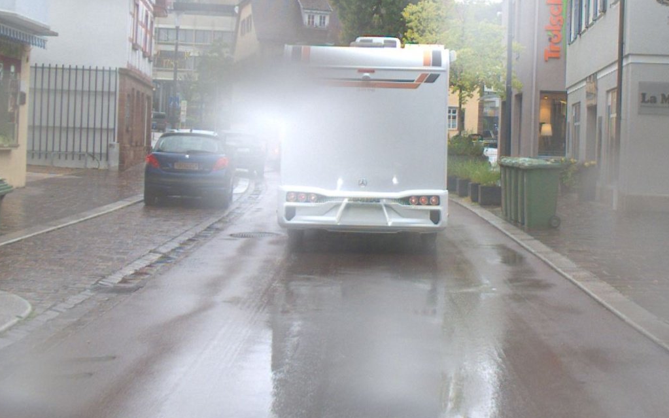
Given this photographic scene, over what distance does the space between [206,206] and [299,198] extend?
8.31 m

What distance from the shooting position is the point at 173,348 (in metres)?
7.63

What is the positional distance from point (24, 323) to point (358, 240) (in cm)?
566

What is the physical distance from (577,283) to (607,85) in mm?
14784

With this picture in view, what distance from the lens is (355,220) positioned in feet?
44.4

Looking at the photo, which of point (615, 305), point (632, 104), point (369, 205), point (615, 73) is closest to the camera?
point (615, 305)

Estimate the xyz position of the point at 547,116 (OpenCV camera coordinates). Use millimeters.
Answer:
(9595, -3990, 47081)

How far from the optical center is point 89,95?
33.5m

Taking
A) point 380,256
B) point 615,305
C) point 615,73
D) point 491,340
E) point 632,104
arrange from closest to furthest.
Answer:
point 491,340 → point 615,305 → point 380,256 → point 632,104 → point 615,73

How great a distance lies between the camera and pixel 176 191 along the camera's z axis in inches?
855

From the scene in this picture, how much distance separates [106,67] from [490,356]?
91.3 feet

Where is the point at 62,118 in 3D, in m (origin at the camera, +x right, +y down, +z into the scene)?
(-8.47, -2.71, 33.44)

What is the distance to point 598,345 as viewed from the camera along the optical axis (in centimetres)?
784

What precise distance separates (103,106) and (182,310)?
25.3m

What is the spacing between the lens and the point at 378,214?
13.6 metres

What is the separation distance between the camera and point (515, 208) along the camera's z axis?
18934 mm

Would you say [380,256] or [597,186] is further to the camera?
[597,186]

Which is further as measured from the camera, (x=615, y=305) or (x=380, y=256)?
(x=380, y=256)

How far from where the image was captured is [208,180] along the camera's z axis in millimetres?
20971

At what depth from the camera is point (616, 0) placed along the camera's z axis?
76.2 feet

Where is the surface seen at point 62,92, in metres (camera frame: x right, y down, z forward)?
(-8.47, -3.48, 33.35)

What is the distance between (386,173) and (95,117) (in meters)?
21.7

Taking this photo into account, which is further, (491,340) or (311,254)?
(311,254)
